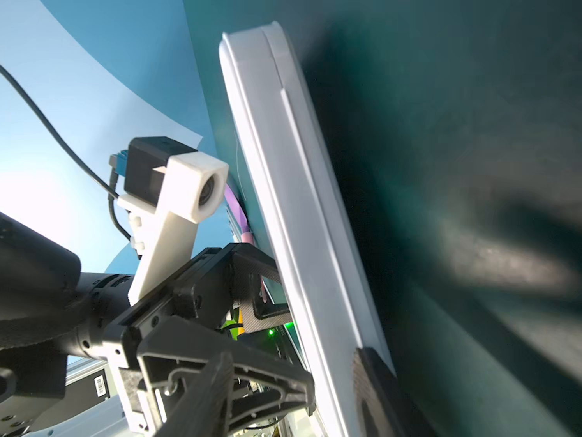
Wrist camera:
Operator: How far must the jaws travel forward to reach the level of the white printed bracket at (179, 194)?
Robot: 6.7 cm
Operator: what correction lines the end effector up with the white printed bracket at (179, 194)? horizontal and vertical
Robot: Left: 5.7 cm / up: 4.0 cm
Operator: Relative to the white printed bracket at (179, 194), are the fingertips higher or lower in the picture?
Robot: Lower
